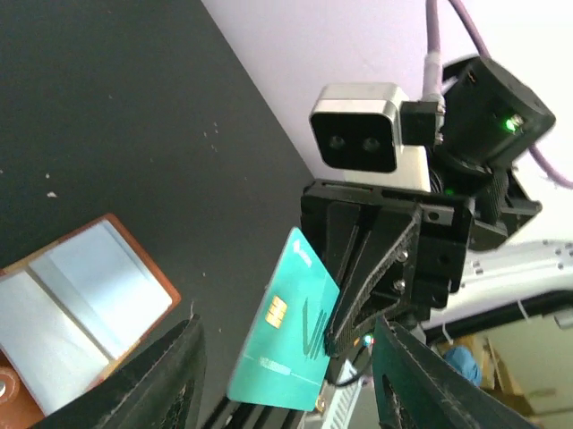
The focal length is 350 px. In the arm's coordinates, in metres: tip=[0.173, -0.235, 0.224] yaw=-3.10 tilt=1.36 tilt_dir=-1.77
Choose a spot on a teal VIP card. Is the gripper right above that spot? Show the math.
Teal VIP card: pixel (283, 359)
Going straight down, the gripper lands at: (255, 352)
Gap right in the picture ≈ 0.021 m
Gap up in the picture ≈ 0.007 m
Picture right, in the arm's axes = (cos(yaw), sin(yaw)) = (cos(-3.10), sin(-3.10)) = (-0.999, -0.042)
Picture up, in the arm's axes = (-sin(yaw), cos(yaw)) = (0.042, -0.999)
Move = gap right × picture right + gap up × picture up = 0.021 × (-0.999, -0.042) + 0.007 × (0.042, -0.999) = (-0.021, -0.008) m
Target = tip + move = (0.173, -0.235) + (-0.021, -0.008) = (0.152, -0.243) m
Distance to move = √((-0.021)² + (-0.008)²) = 0.022 m
Lined up (within 0.02 m)? 0.022 ≥ 0.02, so no
